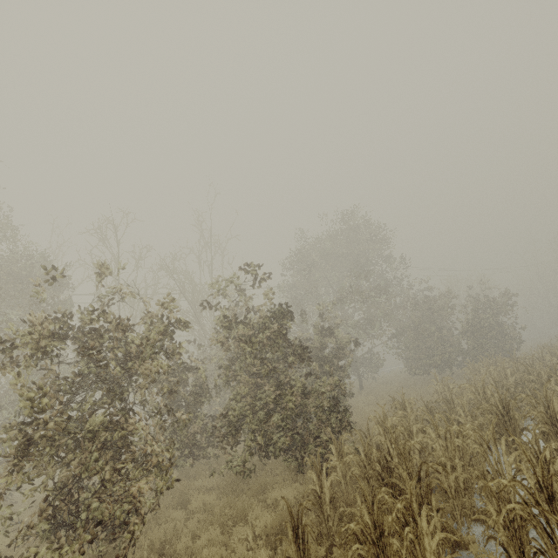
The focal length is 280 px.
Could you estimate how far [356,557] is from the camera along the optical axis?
11.1ft

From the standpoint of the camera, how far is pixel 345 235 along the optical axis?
22062 millimetres

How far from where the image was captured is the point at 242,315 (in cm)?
1535

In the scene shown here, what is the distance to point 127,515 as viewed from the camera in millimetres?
4961

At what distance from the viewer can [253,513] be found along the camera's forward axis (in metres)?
6.21

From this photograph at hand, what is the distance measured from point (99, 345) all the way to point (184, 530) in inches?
178

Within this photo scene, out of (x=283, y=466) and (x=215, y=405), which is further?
(x=215, y=405)

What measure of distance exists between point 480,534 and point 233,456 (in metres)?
6.01

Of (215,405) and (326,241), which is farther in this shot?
(326,241)

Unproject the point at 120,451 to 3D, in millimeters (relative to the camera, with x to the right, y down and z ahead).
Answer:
(-3024, 3291, 5332)

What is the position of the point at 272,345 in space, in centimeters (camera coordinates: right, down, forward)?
(-18, 181, 755)

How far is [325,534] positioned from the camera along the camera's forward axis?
17.0 ft

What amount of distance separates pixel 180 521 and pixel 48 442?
12.3ft

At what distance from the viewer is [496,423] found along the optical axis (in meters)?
7.25

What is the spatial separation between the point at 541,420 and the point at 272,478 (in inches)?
275

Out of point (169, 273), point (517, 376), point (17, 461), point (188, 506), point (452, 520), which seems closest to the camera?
point (17, 461)

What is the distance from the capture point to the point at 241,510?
6.30 m

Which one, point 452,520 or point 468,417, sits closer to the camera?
point 452,520

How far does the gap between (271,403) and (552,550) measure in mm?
6123

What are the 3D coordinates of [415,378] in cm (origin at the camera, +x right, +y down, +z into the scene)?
(1112, 813, 2273)

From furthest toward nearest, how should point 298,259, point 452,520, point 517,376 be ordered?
1. point 298,259
2. point 517,376
3. point 452,520

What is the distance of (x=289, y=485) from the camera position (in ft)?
24.6

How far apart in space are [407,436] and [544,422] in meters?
2.78
